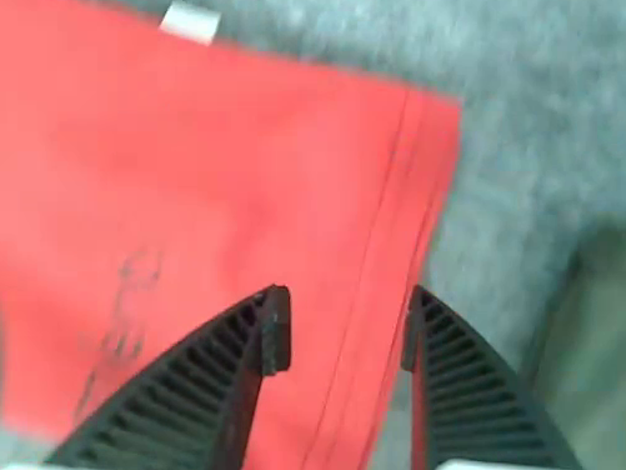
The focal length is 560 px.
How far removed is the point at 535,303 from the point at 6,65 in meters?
0.20

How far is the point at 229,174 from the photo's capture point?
190 millimetres

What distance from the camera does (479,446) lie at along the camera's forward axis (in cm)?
8.5

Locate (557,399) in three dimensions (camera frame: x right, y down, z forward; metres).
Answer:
(0.084, 0.056, 0.194)

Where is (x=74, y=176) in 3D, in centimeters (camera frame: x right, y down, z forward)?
(-7.9, -1.9, 18.8)

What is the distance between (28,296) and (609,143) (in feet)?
0.68

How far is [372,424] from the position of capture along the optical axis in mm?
218

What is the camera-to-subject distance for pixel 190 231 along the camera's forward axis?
194 millimetres

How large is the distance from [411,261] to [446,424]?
0.369 ft

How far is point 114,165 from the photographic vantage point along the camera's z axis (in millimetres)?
188

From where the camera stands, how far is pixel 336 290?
203 millimetres

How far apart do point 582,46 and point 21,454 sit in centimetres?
25.3

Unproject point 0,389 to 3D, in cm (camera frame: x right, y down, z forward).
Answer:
(-10.8, 5.4, 20.2)

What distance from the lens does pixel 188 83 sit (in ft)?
0.59

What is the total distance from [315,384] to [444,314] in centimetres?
10.5

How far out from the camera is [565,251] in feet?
0.67

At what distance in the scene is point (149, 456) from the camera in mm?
83
